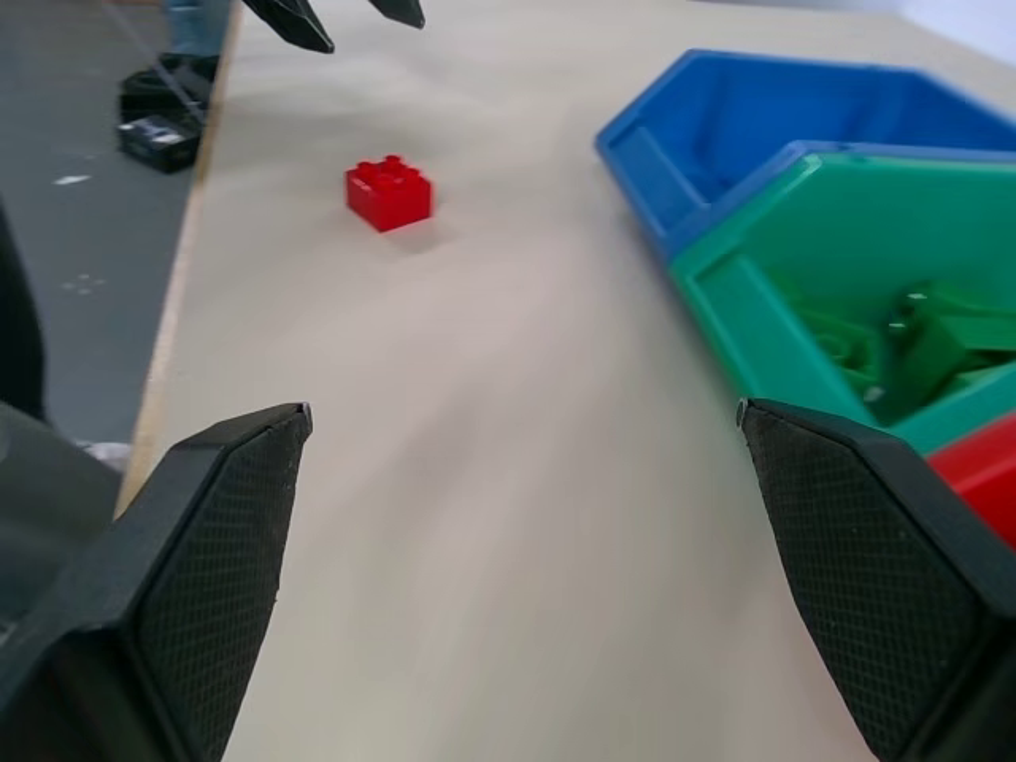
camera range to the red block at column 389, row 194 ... 0.301 m.
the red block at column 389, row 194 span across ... 0.043 m.
